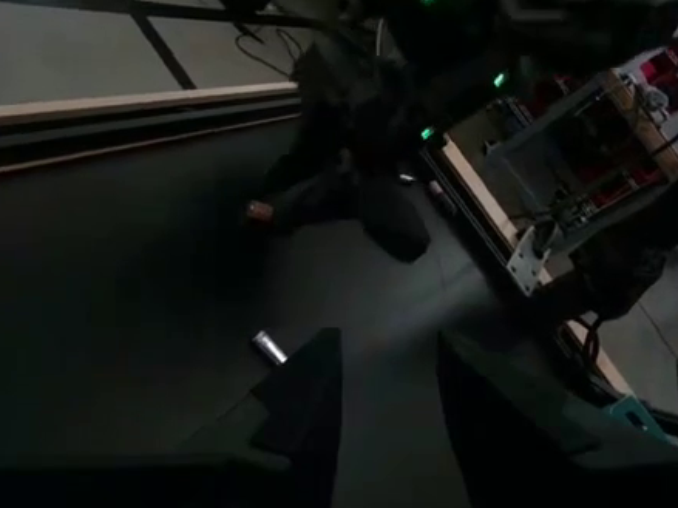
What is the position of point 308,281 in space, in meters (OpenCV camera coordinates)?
(-0.025, 0.023, 0.409)

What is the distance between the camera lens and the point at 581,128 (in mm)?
3224

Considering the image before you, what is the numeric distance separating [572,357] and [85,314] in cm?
58.9

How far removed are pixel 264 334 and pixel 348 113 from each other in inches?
6.14

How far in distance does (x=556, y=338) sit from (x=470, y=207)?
20.8 cm

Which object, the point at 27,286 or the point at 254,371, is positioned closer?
the point at 27,286

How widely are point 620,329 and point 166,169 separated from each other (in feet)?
11.923

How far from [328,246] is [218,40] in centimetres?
192.0

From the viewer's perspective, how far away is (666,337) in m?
3.871

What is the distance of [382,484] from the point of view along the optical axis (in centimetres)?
35.0

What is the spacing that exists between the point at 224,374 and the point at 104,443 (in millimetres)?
82

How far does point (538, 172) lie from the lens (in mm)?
3266

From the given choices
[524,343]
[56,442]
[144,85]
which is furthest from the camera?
[144,85]

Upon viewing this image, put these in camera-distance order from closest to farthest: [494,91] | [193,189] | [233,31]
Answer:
1. [494,91]
2. [193,189]
3. [233,31]

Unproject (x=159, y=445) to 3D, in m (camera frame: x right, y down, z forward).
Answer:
(-0.096, 0.102, 0.264)

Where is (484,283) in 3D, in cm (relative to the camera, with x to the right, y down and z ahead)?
(18.1, 3.7, 62.5)

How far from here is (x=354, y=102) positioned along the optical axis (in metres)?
0.308

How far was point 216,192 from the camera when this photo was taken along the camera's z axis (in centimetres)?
39.1

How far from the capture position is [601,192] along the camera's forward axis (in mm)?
3224

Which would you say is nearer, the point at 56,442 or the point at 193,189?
the point at 56,442

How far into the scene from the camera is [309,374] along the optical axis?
0.266ft

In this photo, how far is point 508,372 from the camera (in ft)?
0.271
